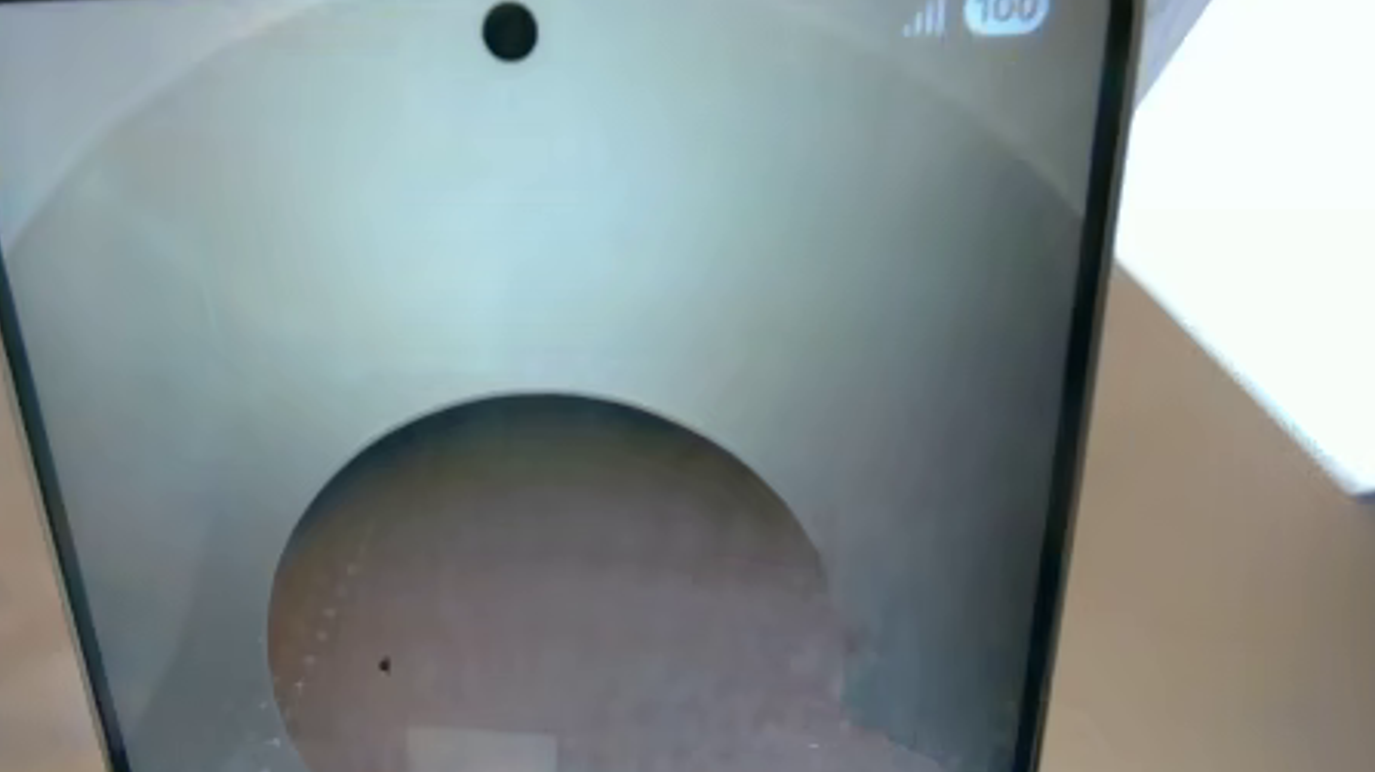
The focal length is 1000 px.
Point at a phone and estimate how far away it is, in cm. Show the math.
Position in the image: (549, 281)
Edges: (47, 516), (1068, 516)
Size in pixels = 1068 - 47 = 1021 px
Actual size ≈ 7.6 cm
Distance = focal length · actual size / size in pixels = 1000 · 7.6 / 1021 = 7.4 cm
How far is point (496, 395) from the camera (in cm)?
7.1
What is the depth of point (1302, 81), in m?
0.586
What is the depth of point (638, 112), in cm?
6.4
